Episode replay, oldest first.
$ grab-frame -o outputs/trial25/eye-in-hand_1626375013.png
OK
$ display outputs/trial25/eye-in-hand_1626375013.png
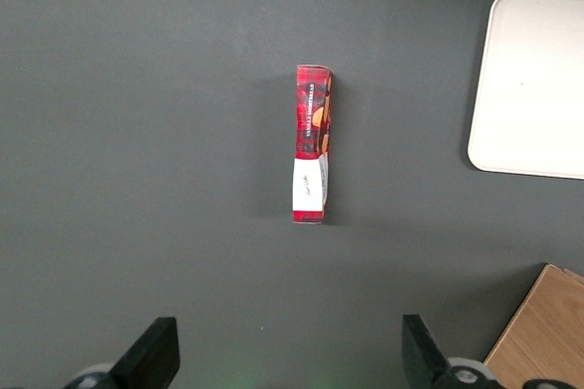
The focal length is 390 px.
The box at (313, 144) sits 21 inches from the camera.
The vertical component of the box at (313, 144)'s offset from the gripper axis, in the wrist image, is 2 inches up.
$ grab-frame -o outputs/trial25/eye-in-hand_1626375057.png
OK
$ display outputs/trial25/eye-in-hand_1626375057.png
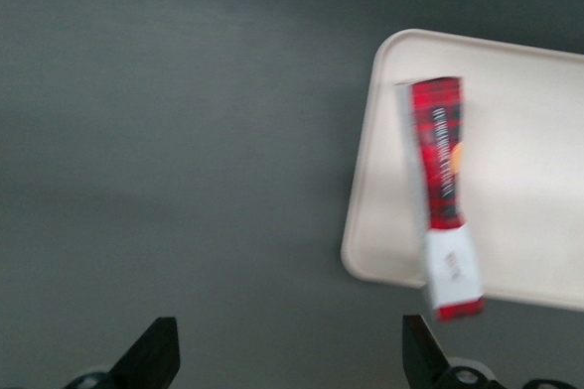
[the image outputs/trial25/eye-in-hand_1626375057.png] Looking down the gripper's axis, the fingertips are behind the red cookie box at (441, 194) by 7 inches.
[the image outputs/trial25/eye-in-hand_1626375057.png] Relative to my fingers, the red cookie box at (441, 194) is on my right.
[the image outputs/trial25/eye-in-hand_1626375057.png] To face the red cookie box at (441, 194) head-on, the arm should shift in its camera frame up.
